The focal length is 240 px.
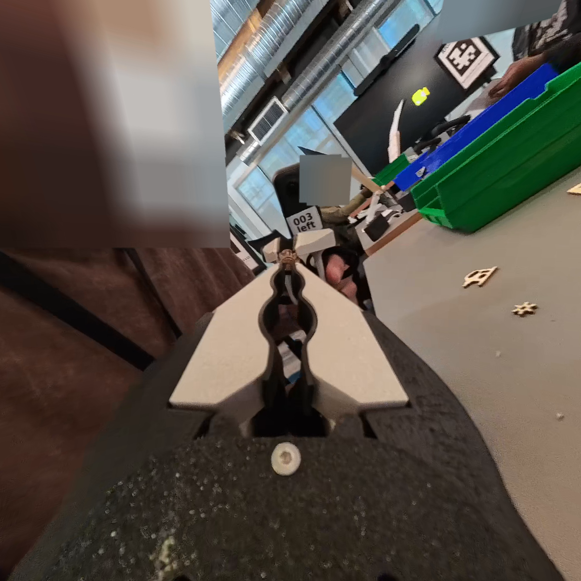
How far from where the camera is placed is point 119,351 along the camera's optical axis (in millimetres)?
202

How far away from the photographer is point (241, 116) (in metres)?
4.255

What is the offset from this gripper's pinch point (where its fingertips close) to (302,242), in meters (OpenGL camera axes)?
(0.009, 0.018, -0.017)

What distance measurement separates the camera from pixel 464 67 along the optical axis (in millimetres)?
1429

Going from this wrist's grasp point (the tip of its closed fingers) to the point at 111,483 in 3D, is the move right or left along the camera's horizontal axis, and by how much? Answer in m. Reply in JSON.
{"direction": "left", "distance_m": 0.035}

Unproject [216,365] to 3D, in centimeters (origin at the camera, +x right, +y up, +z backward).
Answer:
(-2.2, -2.3, -7.4)

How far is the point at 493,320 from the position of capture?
224 mm

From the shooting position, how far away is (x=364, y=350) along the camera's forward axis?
7.9 cm

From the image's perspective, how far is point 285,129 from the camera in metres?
4.906

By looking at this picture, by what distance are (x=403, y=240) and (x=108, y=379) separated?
0.682 meters

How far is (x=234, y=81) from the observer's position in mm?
2907

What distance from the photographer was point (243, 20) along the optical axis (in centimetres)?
231.9

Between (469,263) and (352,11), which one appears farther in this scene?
(352,11)

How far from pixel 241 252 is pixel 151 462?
76.0 cm

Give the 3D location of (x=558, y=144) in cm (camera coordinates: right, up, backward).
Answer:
(37.0, 20.1, -33.6)

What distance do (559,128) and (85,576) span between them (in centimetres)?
55.6

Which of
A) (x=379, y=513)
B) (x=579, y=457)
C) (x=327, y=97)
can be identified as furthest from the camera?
(x=327, y=97)

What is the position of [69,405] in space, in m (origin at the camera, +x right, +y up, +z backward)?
(-0.152, -0.079, -0.167)

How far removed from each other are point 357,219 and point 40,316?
101.47 inches

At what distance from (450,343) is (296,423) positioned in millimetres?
165

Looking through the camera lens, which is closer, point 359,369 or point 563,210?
point 359,369

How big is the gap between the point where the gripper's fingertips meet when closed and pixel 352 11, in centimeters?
557.4

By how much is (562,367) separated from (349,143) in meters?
4.001

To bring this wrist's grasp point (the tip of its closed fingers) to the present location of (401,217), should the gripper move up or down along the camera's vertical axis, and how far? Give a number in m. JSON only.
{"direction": "up", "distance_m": 0.247}

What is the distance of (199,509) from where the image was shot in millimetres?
43

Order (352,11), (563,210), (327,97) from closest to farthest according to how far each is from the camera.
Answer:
1. (563,210)
2. (352,11)
3. (327,97)
